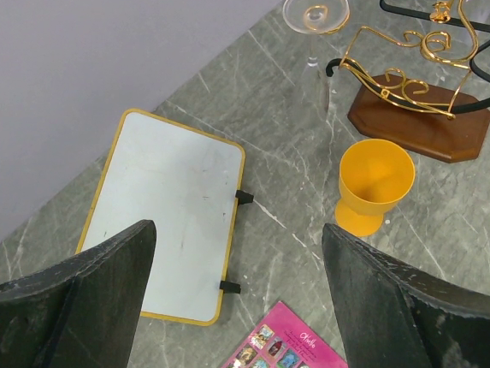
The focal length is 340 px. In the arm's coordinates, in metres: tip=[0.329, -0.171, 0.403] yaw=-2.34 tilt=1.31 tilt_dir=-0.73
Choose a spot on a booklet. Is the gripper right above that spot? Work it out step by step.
Booklet: pixel (282, 357)
Going straight down, the gripper lands at: (288, 308)
Offset right in the picture ≈ -0.012 m
Offset up in the picture ≈ -0.064 m
Picture right, in the arm's axes = (cos(yaw), sin(yaw)) = (cos(-2.34), sin(-2.34)) = (-0.696, -0.718)
Picture up, in the arm's axes = (-sin(yaw), cos(yaw)) = (0.718, -0.696)
Move = offset right × picture right + offset up × picture up = -0.012 × (-0.696, -0.718) + (-0.064) × (0.718, -0.696) = (-0.038, 0.053) m
Goal = tip + move = (0.329, -0.171) + (-0.038, 0.053) = (0.291, -0.118) m
Distance to move = √((-0.038)² + 0.053²) = 0.065 m
Lined up (within 0.02 m)? 0.065 ≥ 0.02, so no
